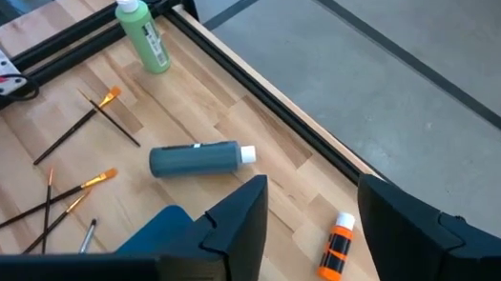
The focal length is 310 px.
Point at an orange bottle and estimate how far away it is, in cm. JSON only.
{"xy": [337, 248], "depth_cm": 44.9}
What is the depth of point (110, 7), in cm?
64.8
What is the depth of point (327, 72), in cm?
171.6
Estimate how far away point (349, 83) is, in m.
1.695
